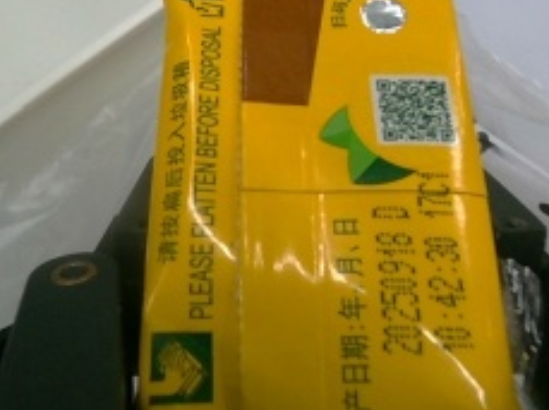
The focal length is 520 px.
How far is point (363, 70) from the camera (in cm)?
8.0
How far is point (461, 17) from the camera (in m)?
0.253
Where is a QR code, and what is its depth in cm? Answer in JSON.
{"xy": [411, 97], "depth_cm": 7.7}
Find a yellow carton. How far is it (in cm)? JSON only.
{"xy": [324, 336], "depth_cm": 6.6}
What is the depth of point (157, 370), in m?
0.066
